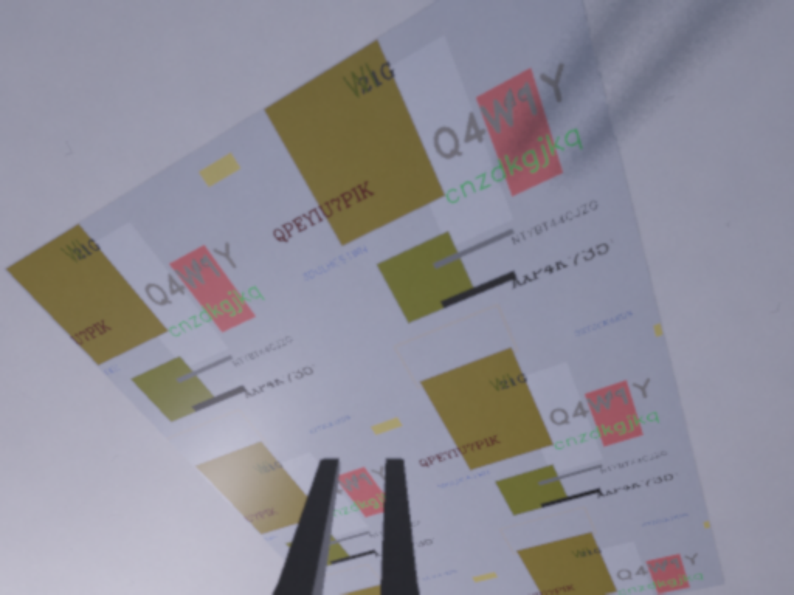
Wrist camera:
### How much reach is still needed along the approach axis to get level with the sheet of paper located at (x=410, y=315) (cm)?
The forward distance from the fingertips along the tool axis to the sheet of paper located at (x=410, y=315) is 4.7 cm.

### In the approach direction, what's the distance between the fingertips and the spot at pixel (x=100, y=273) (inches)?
The spot at pixel (x=100, y=273) lies ahead of the gripper tips, along the gripper axis, by 2.1 in.

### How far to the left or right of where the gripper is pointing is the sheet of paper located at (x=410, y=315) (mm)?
The horizontal offset in the image from the tool tip to the sheet of paper located at (x=410, y=315) is 15 mm to the right.

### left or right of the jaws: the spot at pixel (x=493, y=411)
To bring the tool in line with the spot at pixel (x=493, y=411), nudge it right.

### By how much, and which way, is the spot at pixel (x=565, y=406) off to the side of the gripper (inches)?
Compared with the fingertips, the spot at pixel (x=565, y=406) sits off to the side by 3.1 in to the right.

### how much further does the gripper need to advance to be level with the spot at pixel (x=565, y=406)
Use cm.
Measured along the approach axis, the fingertips are short of the spot at pixel (x=565, y=406) by 4.2 cm.

